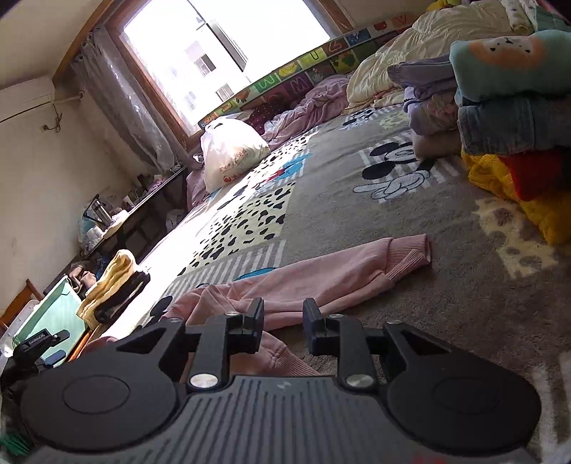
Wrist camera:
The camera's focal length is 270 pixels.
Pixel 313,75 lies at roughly 147.5cm from the camera.
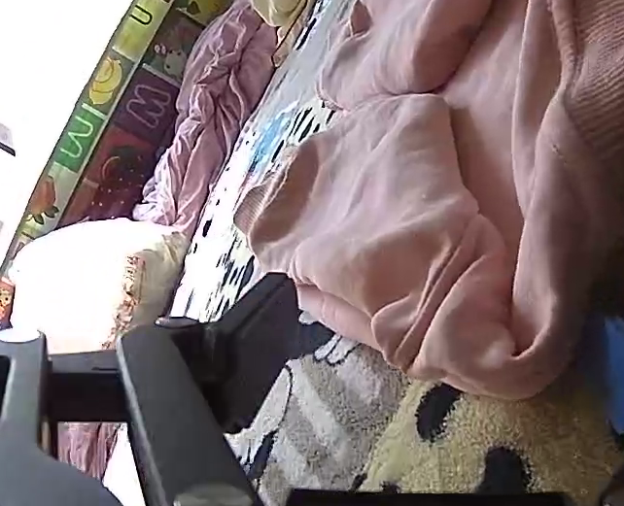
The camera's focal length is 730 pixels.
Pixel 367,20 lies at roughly 42.5cm from the camera.
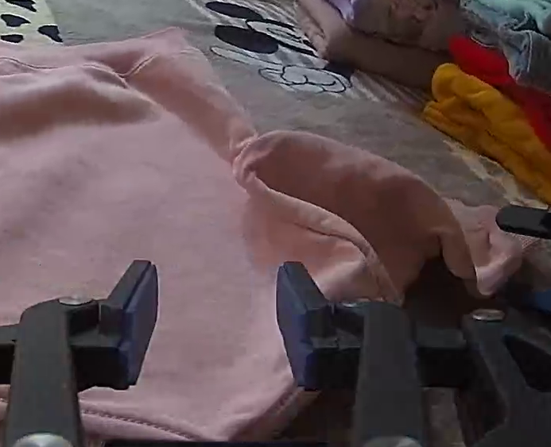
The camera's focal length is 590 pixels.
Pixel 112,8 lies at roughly 55.4cm from the camera.
